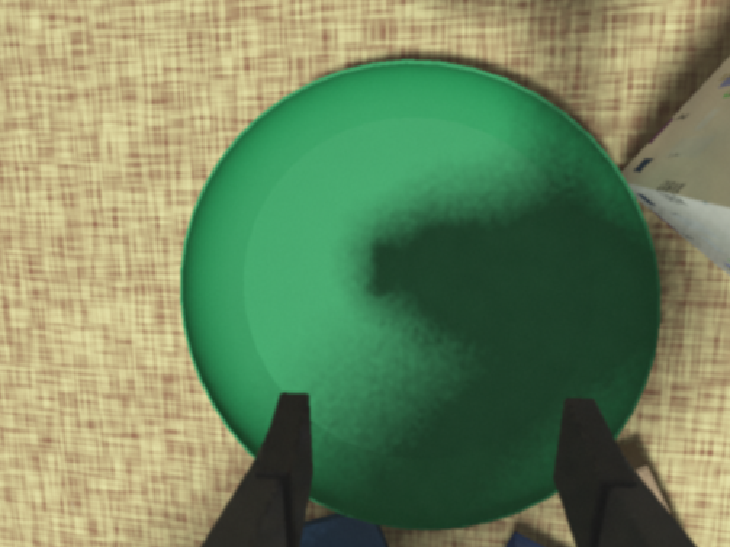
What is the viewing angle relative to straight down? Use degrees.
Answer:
Approximately 17 degrees.
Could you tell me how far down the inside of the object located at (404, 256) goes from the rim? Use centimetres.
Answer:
Approximately 1.9 cm.
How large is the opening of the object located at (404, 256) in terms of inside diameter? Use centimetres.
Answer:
Approximately 16.8 cm.
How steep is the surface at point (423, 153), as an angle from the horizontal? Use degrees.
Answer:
Approximately 0 degrees.
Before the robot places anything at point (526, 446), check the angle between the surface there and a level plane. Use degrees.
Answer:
Approximately 31 degrees.
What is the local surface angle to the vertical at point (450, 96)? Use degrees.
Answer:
Approximately 53 degrees.
